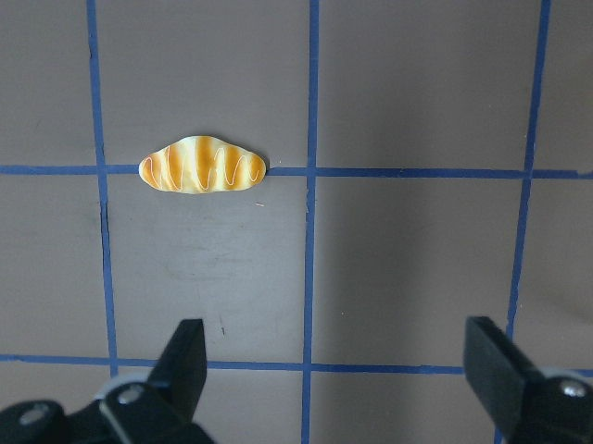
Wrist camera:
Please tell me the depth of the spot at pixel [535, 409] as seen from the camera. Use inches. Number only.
3.8
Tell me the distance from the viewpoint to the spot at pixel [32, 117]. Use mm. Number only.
499
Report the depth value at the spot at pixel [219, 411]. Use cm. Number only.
55.9
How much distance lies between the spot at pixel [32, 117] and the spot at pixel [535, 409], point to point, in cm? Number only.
56.8
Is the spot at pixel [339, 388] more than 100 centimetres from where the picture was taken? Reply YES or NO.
NO
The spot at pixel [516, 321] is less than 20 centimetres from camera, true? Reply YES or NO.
NO
